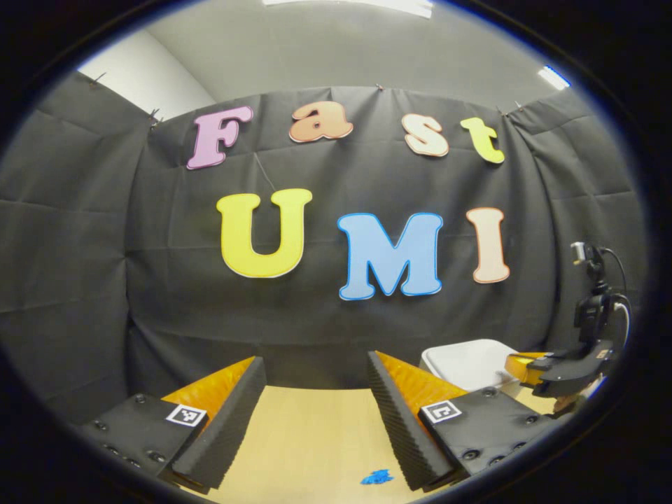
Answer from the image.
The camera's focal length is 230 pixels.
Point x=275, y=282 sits 30.4 inches from the camera.
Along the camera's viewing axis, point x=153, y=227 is 29.3 inches out.
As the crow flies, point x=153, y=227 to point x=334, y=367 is 40.4 inches.
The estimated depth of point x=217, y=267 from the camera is 29.8 inches.
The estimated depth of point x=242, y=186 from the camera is 31.1 inches.
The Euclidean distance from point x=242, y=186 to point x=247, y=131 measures 12.8 inches.
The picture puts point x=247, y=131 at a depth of 31.9 inches.
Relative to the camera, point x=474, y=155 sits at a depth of 33.7 inches.
